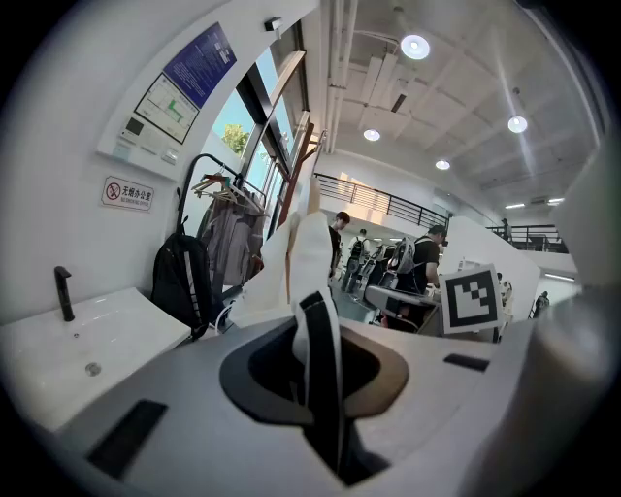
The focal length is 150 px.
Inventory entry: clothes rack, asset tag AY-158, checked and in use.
Q: does the surface at (283, 341) sit closer to the lens than the surface at (176, 234) does
A: Yes.
Q: What distance is the surface at (364, 222) from the camera at? Roughly is fine.
A: 5.2 meters.
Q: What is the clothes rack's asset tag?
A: The clothes rack's asset tag is AY-158.
Q: I want to know how far the surface at (428, 158) is from the camera. Roughly is fine.
A: 4.1 meters.
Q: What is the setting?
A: A bright indoor workspace with a high ceiling and an upper level
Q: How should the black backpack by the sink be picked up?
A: Grasp it by a strap or top handle and lift it slowly, keeping it clear of the wet basin.
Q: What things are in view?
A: Sink, faucet, backpacks, clothes rack, wall signs, people, ceiling lights, black-and-white marker
Q: Depth check: is the garment seen at (229, 239) in front of the surface at (358, 154) from the camera's point of view?
A: Yes.
